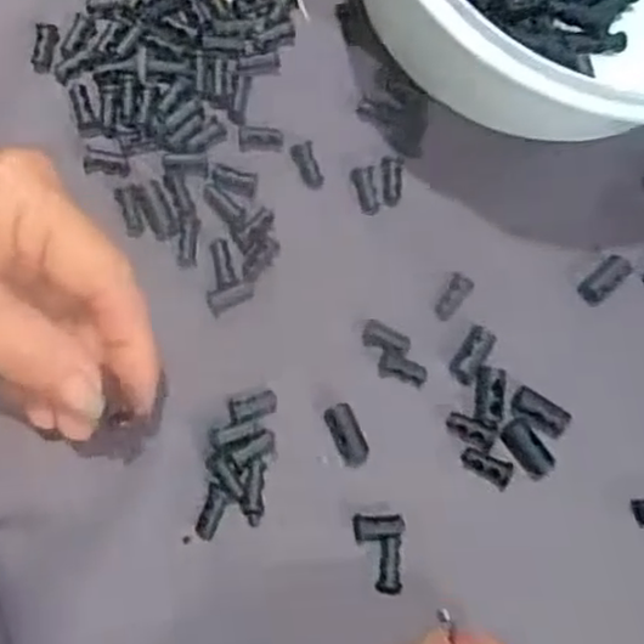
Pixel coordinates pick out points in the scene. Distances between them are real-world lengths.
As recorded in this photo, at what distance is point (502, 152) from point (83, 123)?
0.157 meters

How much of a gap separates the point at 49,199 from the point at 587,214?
201 millimetres

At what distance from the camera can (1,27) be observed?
278 mm

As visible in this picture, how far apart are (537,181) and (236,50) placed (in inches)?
4.85

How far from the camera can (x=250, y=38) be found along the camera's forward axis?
0.975 feet

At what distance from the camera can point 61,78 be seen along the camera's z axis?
0.283 meters

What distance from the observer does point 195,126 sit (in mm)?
291

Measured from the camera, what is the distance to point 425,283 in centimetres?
30.6

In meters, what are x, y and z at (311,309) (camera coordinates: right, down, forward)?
(-0.005, -0.006, 0.301)

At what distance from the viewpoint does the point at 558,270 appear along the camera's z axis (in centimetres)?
32.0

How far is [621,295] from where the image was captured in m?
0.323

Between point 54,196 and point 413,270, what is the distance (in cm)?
13.8

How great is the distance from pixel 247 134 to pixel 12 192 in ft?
0.343

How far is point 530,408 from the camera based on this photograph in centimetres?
30.8

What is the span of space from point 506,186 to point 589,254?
39 millimetres

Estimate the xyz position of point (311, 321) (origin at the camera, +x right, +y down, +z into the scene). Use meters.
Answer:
(-0.005, -0.002, 0.301)

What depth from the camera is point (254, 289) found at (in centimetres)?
29.4

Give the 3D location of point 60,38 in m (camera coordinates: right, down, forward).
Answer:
(-0.098, -0.106, 0.281)
